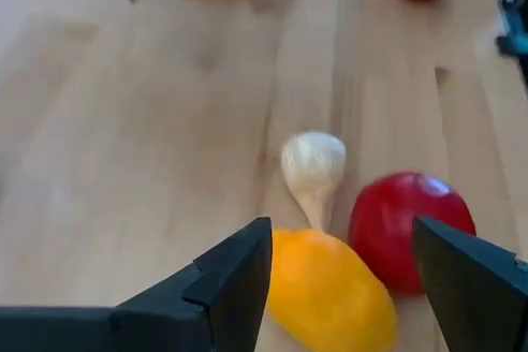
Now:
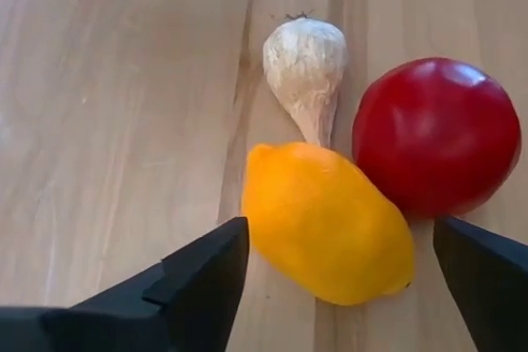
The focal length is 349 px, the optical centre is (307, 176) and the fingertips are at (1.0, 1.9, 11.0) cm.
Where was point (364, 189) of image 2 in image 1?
[359, 270]
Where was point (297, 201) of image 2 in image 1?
[309, 276]
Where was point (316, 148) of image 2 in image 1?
[323, 235]
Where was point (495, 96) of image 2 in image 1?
[456, 204]
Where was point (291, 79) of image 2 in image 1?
[304, 178]
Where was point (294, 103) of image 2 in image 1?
[304, 196]
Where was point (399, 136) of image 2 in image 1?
[387, 229]
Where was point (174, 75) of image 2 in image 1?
[205, 163]
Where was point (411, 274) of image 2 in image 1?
[394, 342]
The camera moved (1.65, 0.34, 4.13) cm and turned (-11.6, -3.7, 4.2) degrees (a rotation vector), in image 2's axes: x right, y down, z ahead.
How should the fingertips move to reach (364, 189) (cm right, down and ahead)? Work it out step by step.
Same point in image 1: (359, 270)
Lens distortion: small
With the camera's turn undone = (359, 270) rotated by (11.6, 3.7, -4.2) degrees = (384, 193)
Parallax in x = 384 - 364 = 20 px
Pixels from centre = 384 - 307 = 77 px
Depth = (focal length · move right - pixels from centre · move ahead) / parallax = (349 · 1.65 - 77 · 4.13) / 20 = (575.85 - 318.01) / 20 = 257.84 / 20 = 12.9 cm
Right of the camera = (x - centre x) · depth / focal length = (364 - 307) · 12.9 / 349 = 2.1 cm
Down from the camera = (y - centre y) · depth / focal length = (189 - 176) · 12.9 / 349 = 0.5 cm
From the fingertips = (right, down, depth) - fingertips = (2.1, 0.5, 12.9) - (1.0, 1.9, 11.0) = (1.1, -1.4, 1.9) cm
Is that point where the fingertips would close? no
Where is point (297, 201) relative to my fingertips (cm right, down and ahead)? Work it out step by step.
Same point in image 1: (309, 276)
Lens distortion: small
With the camera's turn undone = (309, 276) rotated by (11.6, 3.7, -4.2) degrees = (336, 202)
Parallax in x = 336 - 297 = 39 px
Pixels from centre = 336 - 307 = 29 px
Depth = (focal length · move right - pixels from centre · move ahead) / parallax = (349 · 1.65 - 29 · 4.13) / 39 = (575.85 - 119.77) / 39 = 456.08 / 39 = 11.7 cm
Right of the camera = (x - centre x) · depth / focal length = (297 - 307) · 11.7 / 349 = -0.3 cm
Down from the camera = (y - centre y) · depth / focal length = (201 - 176) · 11.7 / 349 = 0.8 cm
From the fingertips = (right, down, depth) - fingertips = (-0.3, 0.8, 11.7) - (1.0, 1.9, 11.0) = (-1.3, -1.1, 0.7) cm
Is that point where the fingertips would close? maybe
